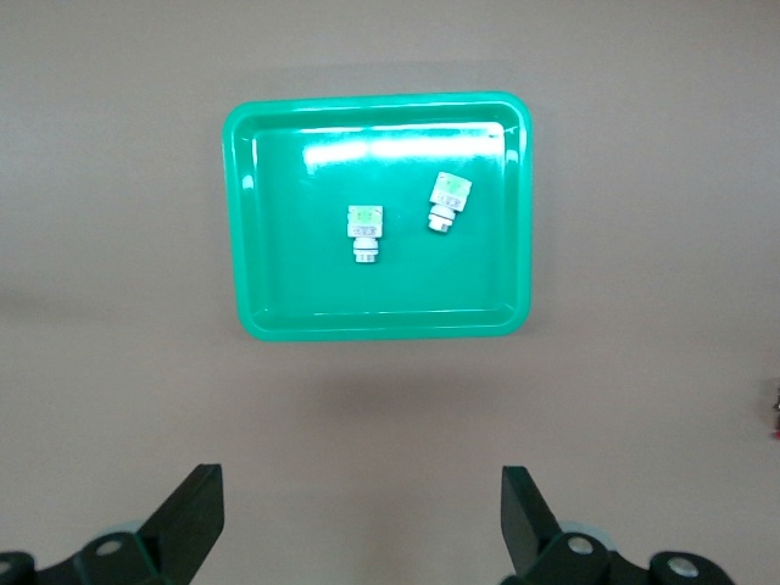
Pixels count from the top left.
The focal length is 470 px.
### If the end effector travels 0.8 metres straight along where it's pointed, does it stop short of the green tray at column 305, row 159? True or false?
False

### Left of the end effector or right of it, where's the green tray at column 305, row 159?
Horizontally, the green tray at column 305, row 159 is offset from the gripper to the left.

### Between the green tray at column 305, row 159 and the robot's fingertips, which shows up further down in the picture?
The robot's fingertips are further down in the picture.

